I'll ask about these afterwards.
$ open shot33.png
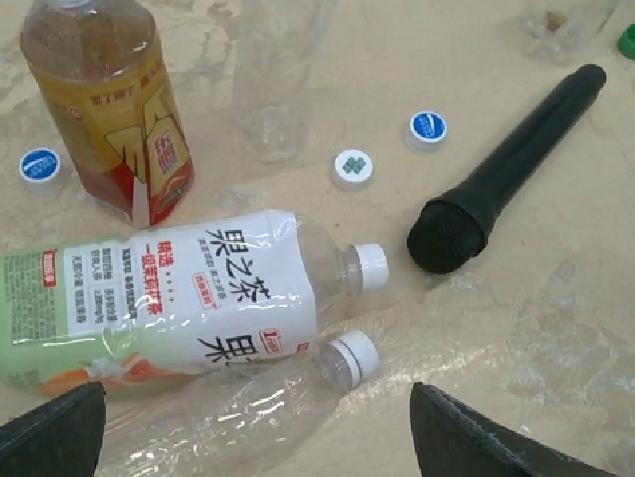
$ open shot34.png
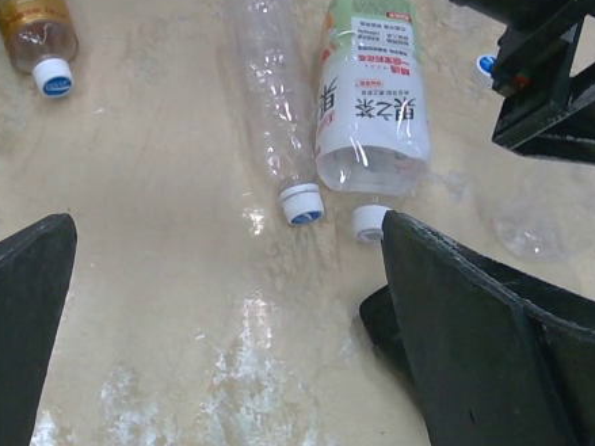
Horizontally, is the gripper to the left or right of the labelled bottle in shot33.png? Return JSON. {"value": "right"}
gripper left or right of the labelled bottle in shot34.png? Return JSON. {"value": "right"}
